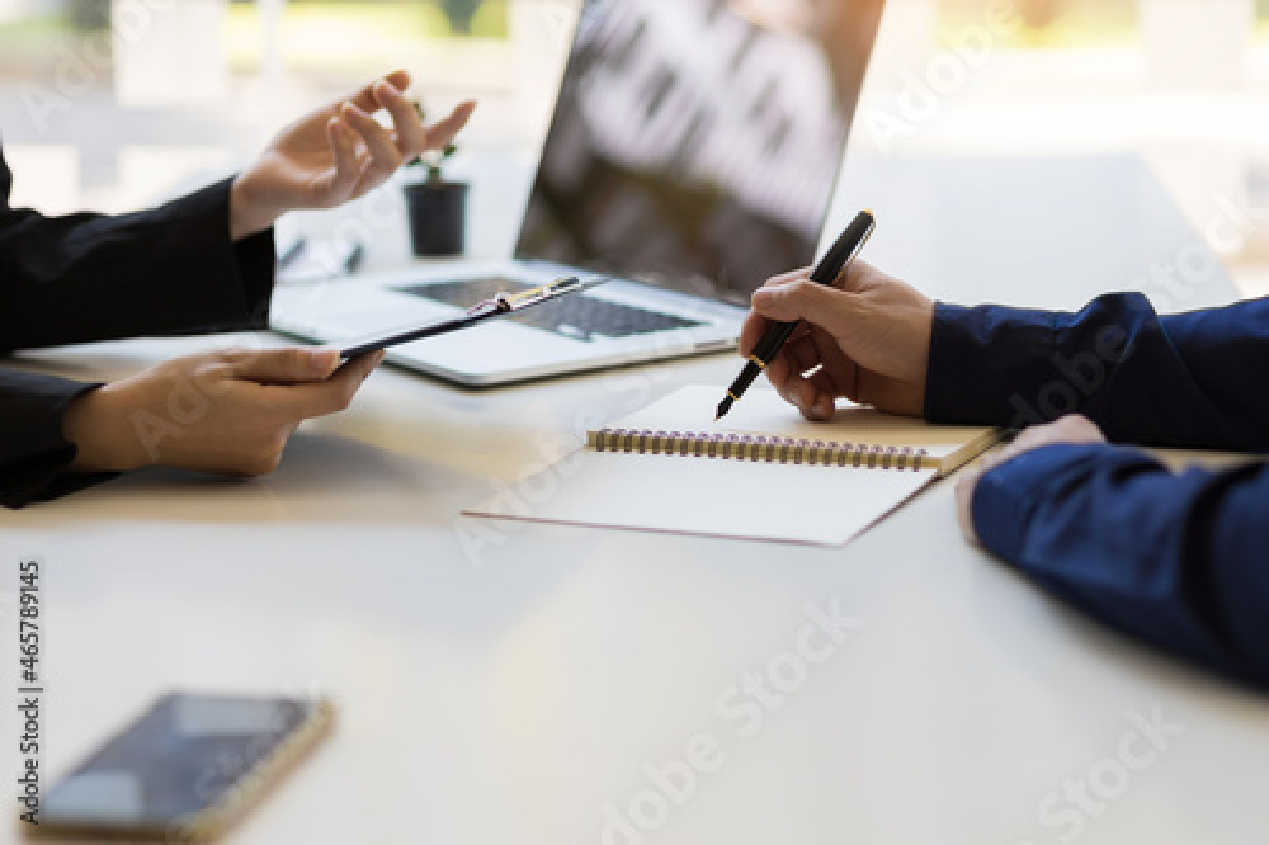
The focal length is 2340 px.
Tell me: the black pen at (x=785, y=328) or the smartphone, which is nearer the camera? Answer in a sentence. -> The smartphone is nearer the lens.
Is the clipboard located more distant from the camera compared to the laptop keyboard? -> No.
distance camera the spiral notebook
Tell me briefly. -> 121.4 cm from the camera.
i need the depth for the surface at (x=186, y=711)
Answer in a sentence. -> The surface at (x=186, y=711) sits about 94.3 cm away.
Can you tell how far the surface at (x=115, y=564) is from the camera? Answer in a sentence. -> Its depth is about 110.4 cm.
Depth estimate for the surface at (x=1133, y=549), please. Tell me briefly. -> Somewhere near 100.9 cm.
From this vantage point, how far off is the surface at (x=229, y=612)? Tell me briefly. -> 105.1 cm.
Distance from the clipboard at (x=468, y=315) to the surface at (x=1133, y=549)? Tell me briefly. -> Roughly 37.5 cm.
